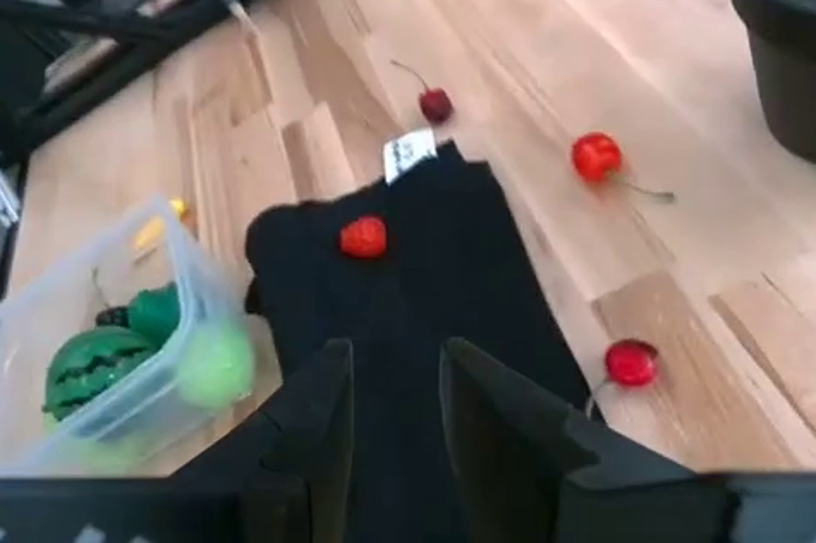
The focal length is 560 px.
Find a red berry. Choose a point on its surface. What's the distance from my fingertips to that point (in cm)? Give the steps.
Where the fingertips would meet: at (405, 361), depth ≈ 10.9 cm
Red berry: at (366, 239), depth ≈ 32.4 cm
Forward = object depth − fingertip depth = 32.4 − 10.9 = 21.5 cm
Right of the fingertips ≈ -0.2 cm
Down from the fingertips ≈ -3.4 cm
Straight-line distance = √(forward² + right² + down²) = √(21.5² + (-0.2)² + (-3.4)²) = 21.8 cm
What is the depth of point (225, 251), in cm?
41.0
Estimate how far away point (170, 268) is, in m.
0.43
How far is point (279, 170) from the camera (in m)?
0.43
